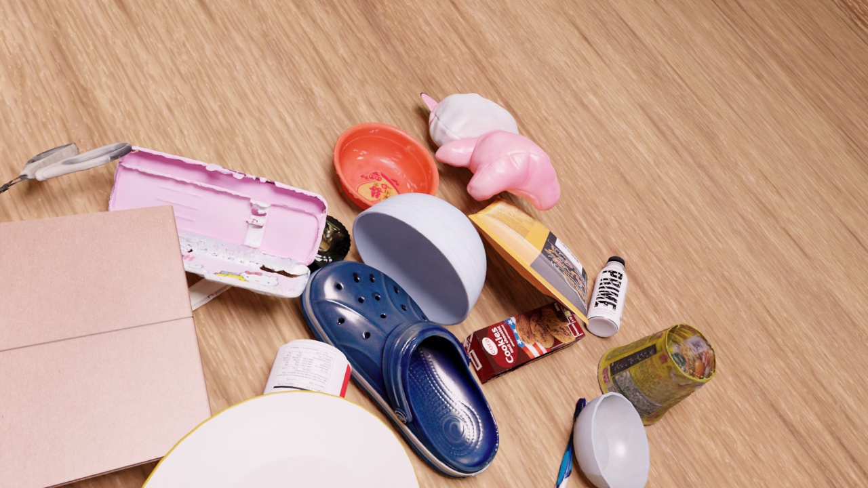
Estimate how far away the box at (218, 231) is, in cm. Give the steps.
Opposite edges: (110, 195), (317, 250)
Actual size ≈ 19.6 cm
Apparent size = √((317 − 110)² + (250 − 195)²) = 214 px
Focal length ≈ 620 px
Depth = focal length × actual size / apparent size = 620 × 19.6 / 214 = 56.8 cm
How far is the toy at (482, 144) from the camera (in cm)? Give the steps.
Opposite edges: (444, 98), (545, 210)
Actual size ≈ 19.1 cm
Apparent size = √((545 − 444)² + (210 − 98)²) = 151 px
Depth = focal length × actual size / apparent size = 620 × 19.1 / 151 = 78.4 cm
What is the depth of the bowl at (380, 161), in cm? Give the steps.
Opposite edges: (333, 164), (436, 165)
Actual size ≈ 12.2 cm
Apparent size = √((436 − 333)² + (165 − 164)²) = 103 px
Depth = focal length × actual size / apparent size = 620 × 12.2 / 103 = 73.4 cm
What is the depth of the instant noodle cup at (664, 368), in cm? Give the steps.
Opposite edges: (606, 392), (691, 326)
Actual size ≈ 12.4 cm
Apparent size = √((691 − 606)² + (392 − 326)²) = 108 px
Depth = focal length × actual size / apparent size = 620 × 12.4 / 108 = 71.2 cm
